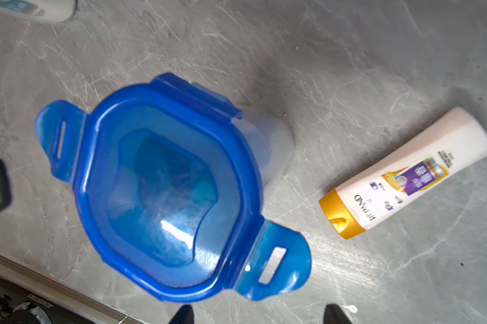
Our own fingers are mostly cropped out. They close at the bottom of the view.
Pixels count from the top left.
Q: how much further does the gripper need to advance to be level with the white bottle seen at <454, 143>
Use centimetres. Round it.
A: 10 cm
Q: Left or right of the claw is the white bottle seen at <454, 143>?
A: right
